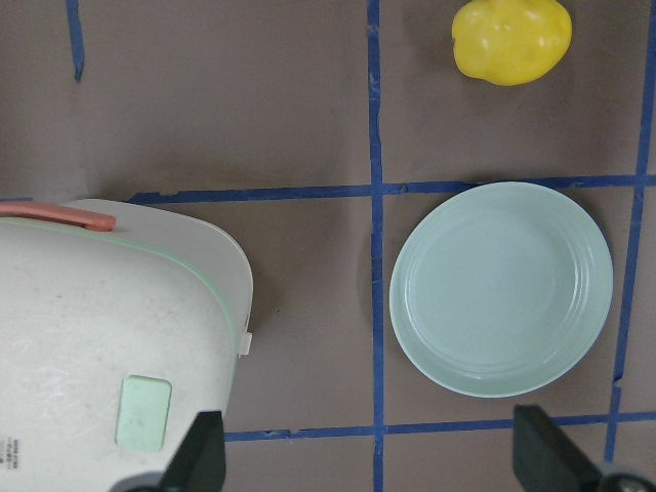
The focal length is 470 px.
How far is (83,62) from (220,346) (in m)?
0.280

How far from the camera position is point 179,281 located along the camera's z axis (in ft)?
0.847

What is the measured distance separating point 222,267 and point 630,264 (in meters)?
0.372

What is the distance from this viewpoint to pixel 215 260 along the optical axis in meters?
0.315

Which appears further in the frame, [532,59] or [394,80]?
[394,80]

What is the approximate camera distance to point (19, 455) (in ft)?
0.853

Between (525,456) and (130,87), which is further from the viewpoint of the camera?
(130,87)

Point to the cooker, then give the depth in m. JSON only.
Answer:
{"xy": [101, 317], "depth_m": 0.246}

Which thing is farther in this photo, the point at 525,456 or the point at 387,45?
the point at 387,45

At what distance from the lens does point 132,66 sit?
390mm

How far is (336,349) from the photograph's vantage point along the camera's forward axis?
0.450 meters

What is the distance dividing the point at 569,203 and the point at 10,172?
0.482 meters

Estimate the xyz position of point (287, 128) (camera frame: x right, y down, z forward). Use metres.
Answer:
(-0.040, -0.098, 0.405)

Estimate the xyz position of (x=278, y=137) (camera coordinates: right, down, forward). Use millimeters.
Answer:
(-48, -90, 406)

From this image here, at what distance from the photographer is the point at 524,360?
1.469ft

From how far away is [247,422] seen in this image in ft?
1.524

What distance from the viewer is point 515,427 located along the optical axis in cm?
14.6

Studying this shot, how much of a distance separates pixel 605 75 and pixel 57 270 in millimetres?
435
